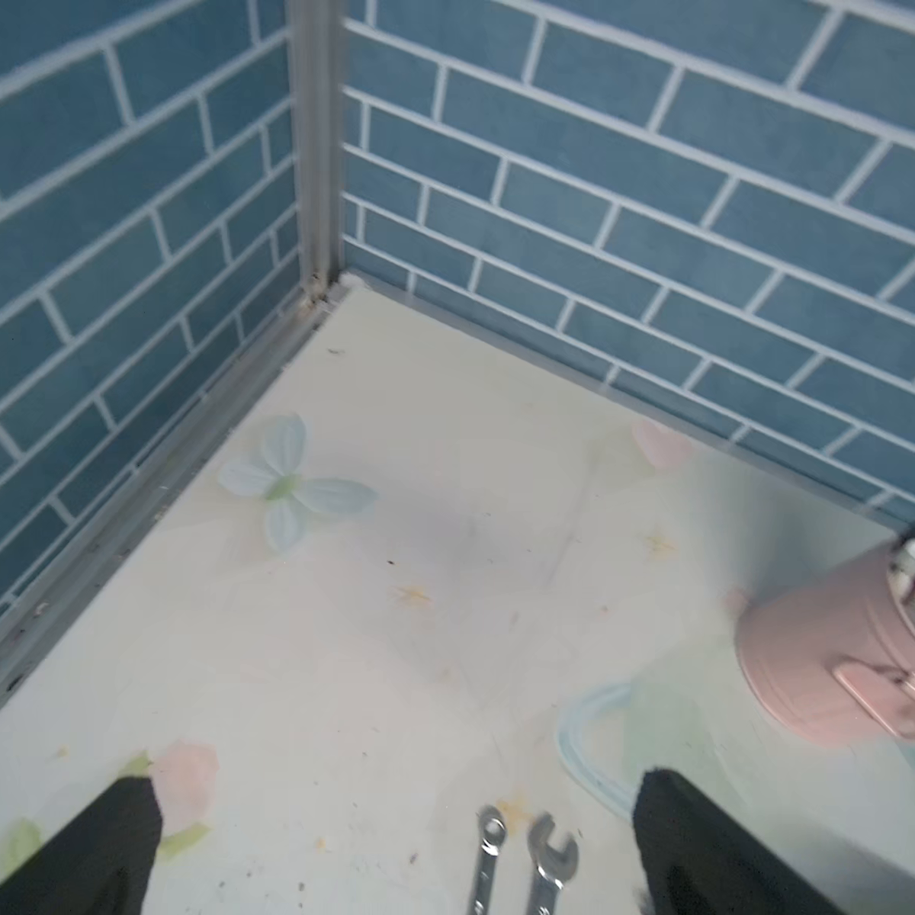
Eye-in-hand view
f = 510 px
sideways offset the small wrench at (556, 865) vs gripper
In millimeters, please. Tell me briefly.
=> 89 mm to the right, approximately.
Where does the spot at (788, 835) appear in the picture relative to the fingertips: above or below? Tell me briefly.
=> The spot at (788, 835) appears below the fingertips in the picture.
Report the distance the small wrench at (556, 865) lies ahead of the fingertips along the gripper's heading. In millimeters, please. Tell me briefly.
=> About 103 mm along the axis.
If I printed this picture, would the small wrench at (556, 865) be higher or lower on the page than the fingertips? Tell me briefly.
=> In the picture, the small wrench at (556, 865) appears lower than the fingertips.
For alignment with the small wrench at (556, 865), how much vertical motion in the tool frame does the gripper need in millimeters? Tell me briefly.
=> Around 222 mm down, I think.
